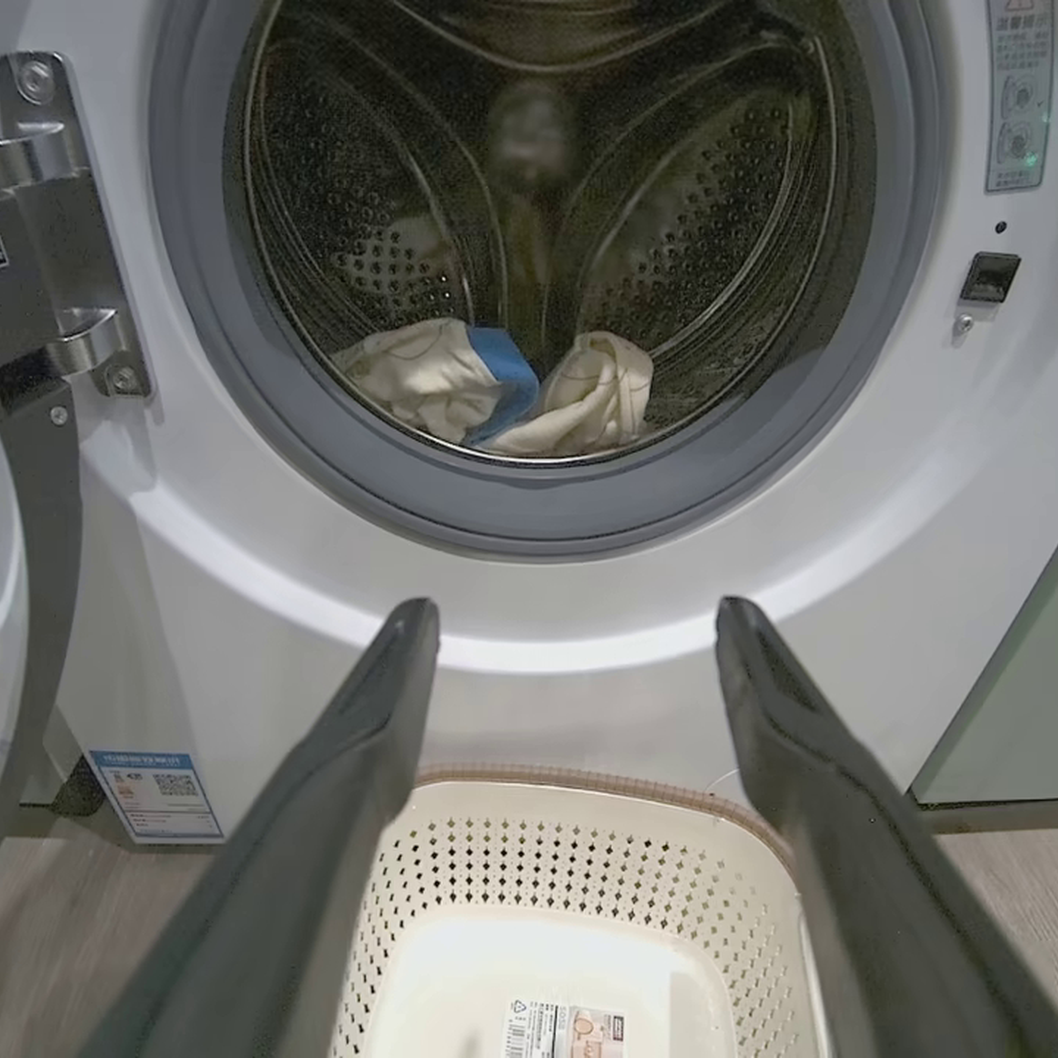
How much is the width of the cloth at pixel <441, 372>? 8.3 centimeters.
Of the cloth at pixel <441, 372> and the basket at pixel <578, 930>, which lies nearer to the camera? The cloth.
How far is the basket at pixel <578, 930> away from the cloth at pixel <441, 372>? 40.7 centimeters.
